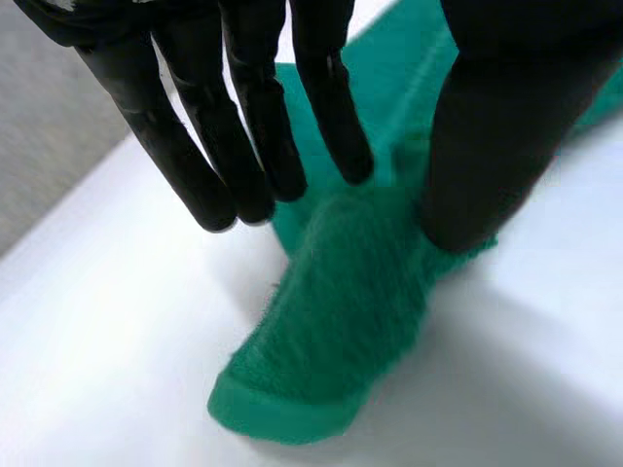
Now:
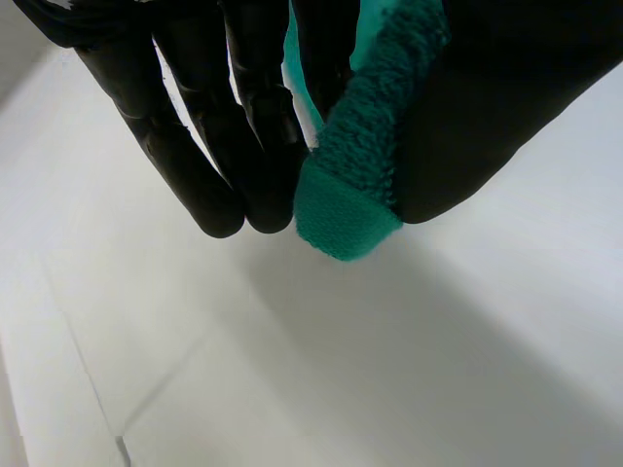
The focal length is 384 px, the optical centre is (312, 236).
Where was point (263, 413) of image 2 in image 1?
out of view
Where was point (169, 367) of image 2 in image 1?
out of view
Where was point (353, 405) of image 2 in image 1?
out of view
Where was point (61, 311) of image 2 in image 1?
out of view
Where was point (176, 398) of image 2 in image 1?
out of view
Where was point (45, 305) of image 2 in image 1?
out of view
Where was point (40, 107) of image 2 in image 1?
[36, 256]
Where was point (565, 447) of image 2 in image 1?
out of view
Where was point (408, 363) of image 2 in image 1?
out of view
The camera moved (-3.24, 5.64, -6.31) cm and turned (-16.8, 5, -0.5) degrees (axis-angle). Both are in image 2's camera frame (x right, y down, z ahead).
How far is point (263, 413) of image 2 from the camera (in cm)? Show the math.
Match in image 1: out of view, so can't triangulate
Depth ≈ 21.3 cm
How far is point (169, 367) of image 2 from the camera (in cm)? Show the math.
Match in image 1: out of view, so can't triangulate
Depth ≈ 25.1 cm
